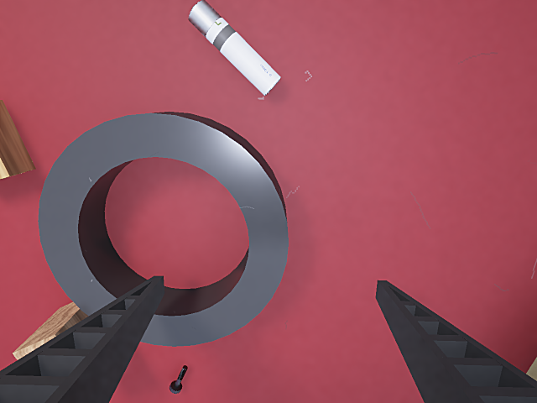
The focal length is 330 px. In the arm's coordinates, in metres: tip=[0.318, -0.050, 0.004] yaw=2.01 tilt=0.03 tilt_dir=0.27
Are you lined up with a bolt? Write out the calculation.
Bolt: at (177, 383)
Where the gripper would land: (270, 266)
Offset right in the image ≈ -0.053 m
Offset up in the image ≈ -0.075 m
Image right, in the arm's axes = (cos(yaw), sin(yaw)) = (cos(2.01), sin(2.01)) = (-0.425, 0.905)
Image up, in the arm's axes = (-sin(yaw), cos(yaw)) = (-0.905, -0.425)
Move = offset right × image right + offset up × image up = -0.053 × (-0.425, 0.905) + (-0.075) × (-0.905, -0.425) = (0.090, -0.016) m
New position = tip + move = (0.318, -0.050) + (0.090, -0.016) = (0.408, -0.066) m
Length of the move = √(0.090² + (-0.016)²) = 0.091 m
Lined up (within 0.02 m)? 0.091 ≥ 0.02, so no
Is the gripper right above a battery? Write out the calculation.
Battery: at (233, 47)
Where the gripper would land: (270, 266)
Offset right in the image ≈ -0.017 m
Offset up in the image ≈ 0.104 m
Image right, in the arm's axes = (cos(yaw), sin(yaw)) = (cos(2.01), sin(2.01)) = (-0.425, 0.905)
Image up, in the arm's axes = (-sin(yaw), cos(yaw)) = (-0.905, -0.425)
Move = offset right × image right + offset up × image up = -0.017 × (-0.425, 0.905) + 0.104 × (-0.905, -0.425) = (-0.087, -0.060) m
New position = tip + move = (0.318, -0.050) + (-0.087, -0.060) = (0.231, -0.110) m
Length of the move = √((-0.087)² + (-0.060)²) = 0.106 m
Lined up (within 0.02 m)? 0.106 ≥ 0.02, so no
